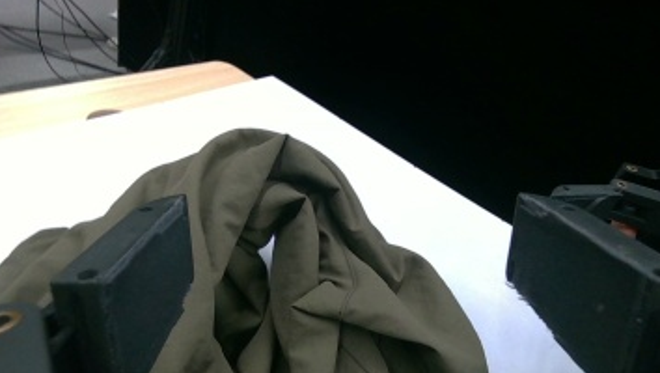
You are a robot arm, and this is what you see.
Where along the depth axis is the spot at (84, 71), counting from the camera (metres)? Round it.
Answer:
Approximately 1.55 metres.
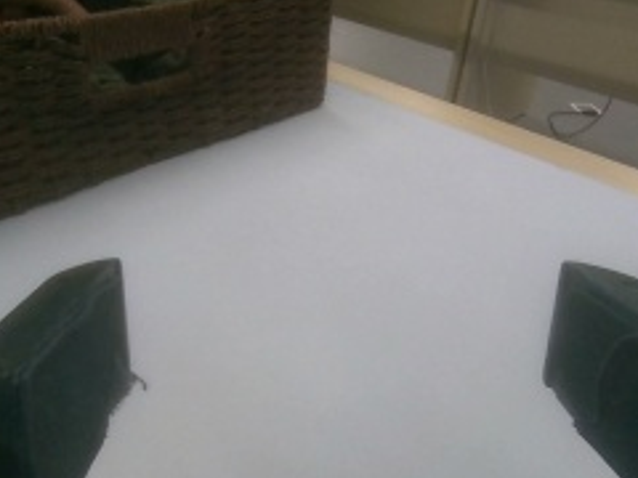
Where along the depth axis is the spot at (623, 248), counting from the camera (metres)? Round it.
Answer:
Approximately 0.38 metres.
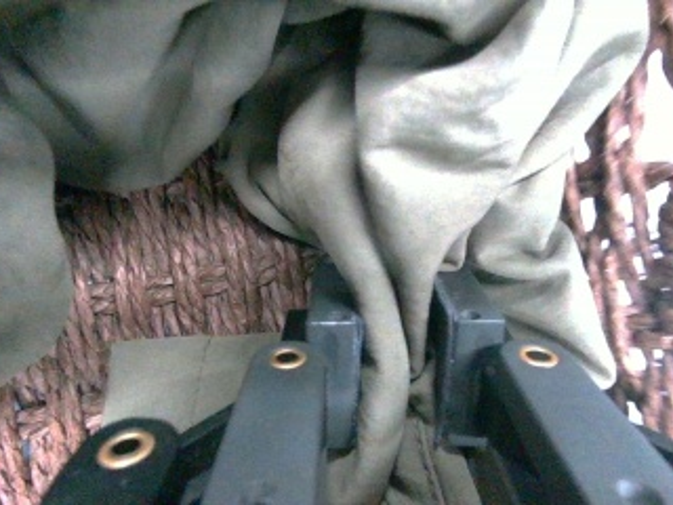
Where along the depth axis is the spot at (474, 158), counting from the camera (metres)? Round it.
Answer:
Approximately 0.07 metres.
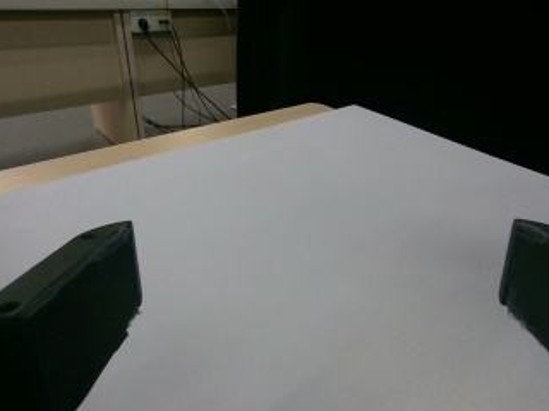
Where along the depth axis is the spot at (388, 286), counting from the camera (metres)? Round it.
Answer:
Approximately 0.29 metres.
